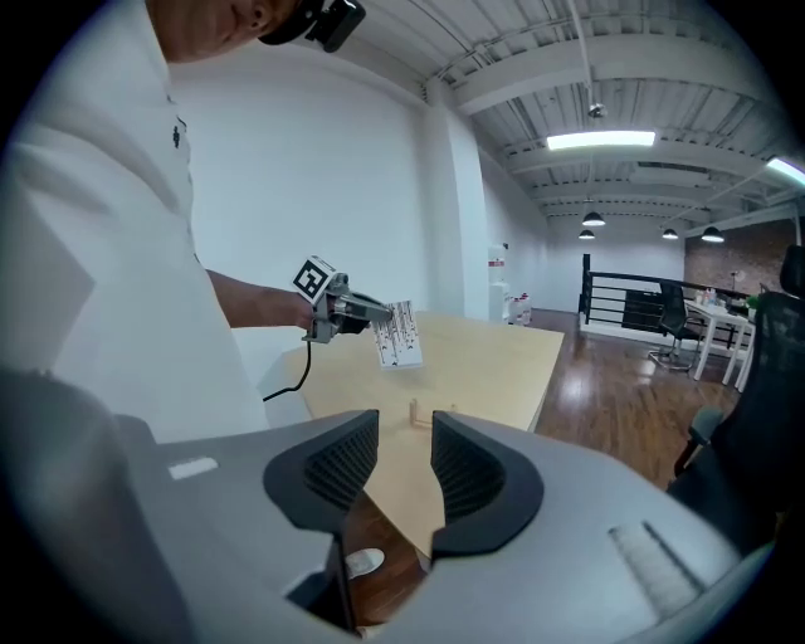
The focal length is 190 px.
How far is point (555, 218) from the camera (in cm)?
399.6
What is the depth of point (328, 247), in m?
0.954
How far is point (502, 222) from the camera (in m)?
2.490
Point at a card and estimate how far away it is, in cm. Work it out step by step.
Location: (399, 335)
Endpoints: (389, 303), (402, 367)
Apparent span = √((402 − 389)² + (367 − 303)²) = 65 px
Real span ≈ 12.7 cm
Distance = focal length × real span ÷ apparent span = 190 × 12.7 ÷ 65 = 37.1 cm
